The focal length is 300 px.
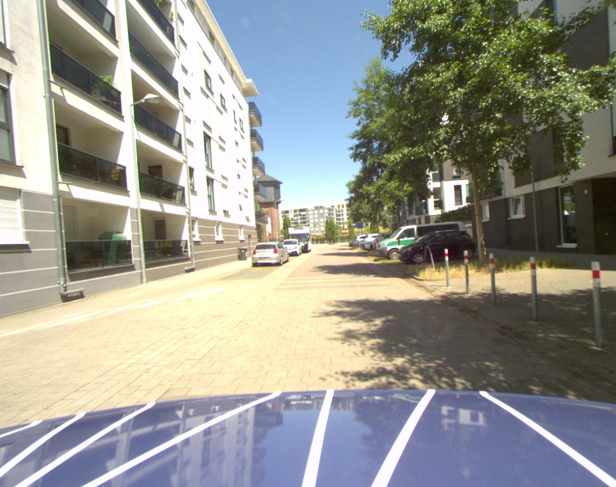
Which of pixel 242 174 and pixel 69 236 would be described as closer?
pixel 69 236

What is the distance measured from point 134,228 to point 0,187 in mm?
4740

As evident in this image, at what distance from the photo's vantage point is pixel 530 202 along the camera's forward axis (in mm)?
14491

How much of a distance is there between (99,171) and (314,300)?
993cm

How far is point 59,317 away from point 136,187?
6225mm

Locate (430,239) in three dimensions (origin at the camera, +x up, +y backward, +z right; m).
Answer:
(0.20, -14.02, 6.02)

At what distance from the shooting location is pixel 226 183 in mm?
22953

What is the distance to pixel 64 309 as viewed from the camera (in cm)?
882

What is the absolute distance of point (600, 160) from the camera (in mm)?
9897

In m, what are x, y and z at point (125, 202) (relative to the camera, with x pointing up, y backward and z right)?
(1.55, -11.77, -6.76)

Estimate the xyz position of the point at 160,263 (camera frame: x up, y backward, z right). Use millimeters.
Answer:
(-894, -13792, -6445)

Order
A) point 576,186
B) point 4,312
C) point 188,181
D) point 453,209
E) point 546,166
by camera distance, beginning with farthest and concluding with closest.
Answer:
point 453,209 > point 188,181 > point 546,166 > point 576,186 > point 4,312

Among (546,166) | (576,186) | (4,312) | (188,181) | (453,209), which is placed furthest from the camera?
(453,209)

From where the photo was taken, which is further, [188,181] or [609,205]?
[188,181]

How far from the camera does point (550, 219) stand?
13239 mm

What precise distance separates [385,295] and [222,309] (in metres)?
4.21

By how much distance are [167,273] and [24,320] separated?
21.9ft

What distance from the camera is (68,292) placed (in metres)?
9.13

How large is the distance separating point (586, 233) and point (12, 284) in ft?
61.4

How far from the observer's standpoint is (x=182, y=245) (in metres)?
16.7

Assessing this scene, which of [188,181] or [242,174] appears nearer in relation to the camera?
[188,181]

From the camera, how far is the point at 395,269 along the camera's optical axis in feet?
45.1

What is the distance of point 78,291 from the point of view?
9.49 metres
